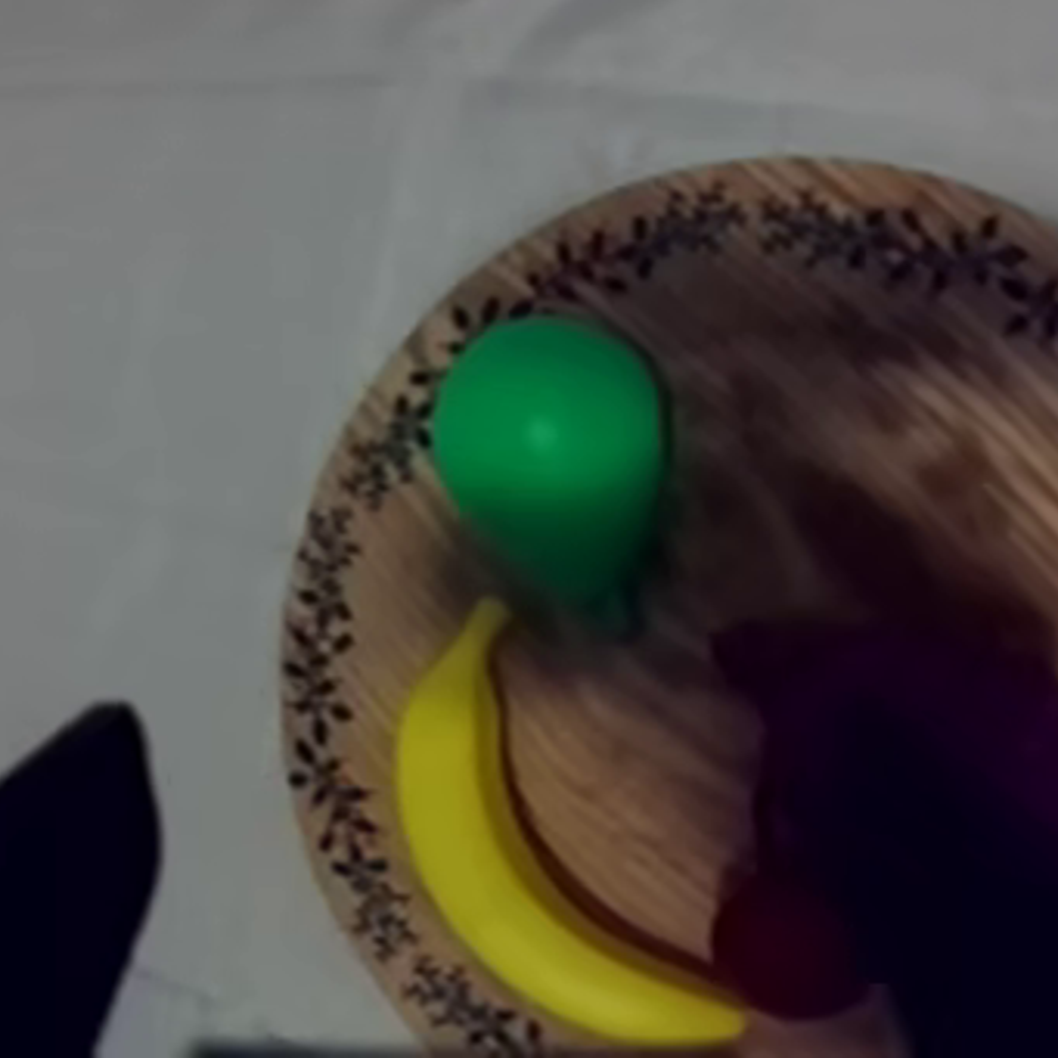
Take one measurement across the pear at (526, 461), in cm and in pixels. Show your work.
Physical size ≈ 6.2 cm
Endpoints: (428, 442), (662, 489)
Apparent size = √((662 − 428)² + (489 − 442)²) = 239 px
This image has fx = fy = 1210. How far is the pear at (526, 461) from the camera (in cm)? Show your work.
Depth = focal length × physical size / apparent size = 1210 × 6.2 / 239 = 31.4 cm
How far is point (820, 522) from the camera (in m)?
0.336
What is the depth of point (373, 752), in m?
0.371
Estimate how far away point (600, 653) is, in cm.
35.6
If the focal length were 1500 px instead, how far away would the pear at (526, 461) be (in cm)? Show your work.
Depth = focal length × physical size / apparent size = 1500 × 6.2 / 239 = 38.9 cm
